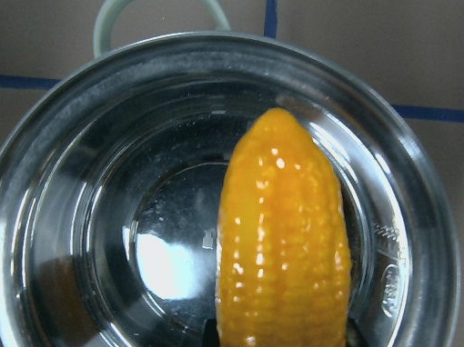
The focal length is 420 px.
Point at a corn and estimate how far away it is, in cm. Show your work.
Pixel: (283, 244)
Opposite edges: (218, 259), (349, 259)
Size in the image = 349 - 218 = 131 px
Real size: about 4.5 cm
Depth = focal length * real size / size in the image = 420 * 4.5 / 131 = 14.4 cm
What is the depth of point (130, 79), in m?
0.225
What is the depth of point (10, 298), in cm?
21.8
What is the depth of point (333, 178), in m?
0.150
